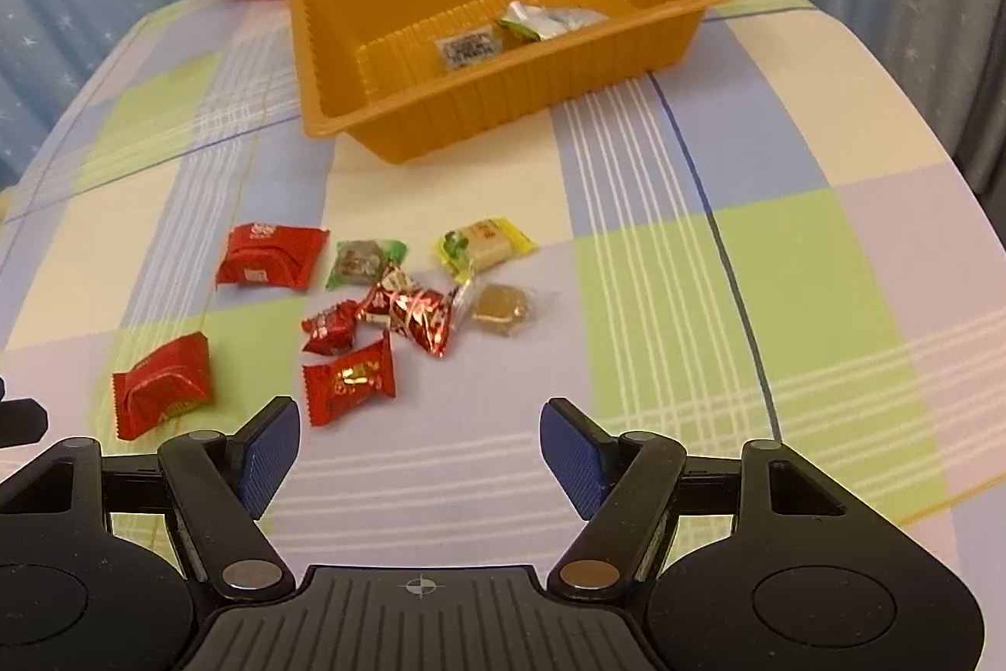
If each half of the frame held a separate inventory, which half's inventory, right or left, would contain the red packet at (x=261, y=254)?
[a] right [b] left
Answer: [b] left
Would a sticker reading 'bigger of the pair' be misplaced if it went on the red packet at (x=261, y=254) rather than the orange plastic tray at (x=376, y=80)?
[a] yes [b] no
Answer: [a] yes
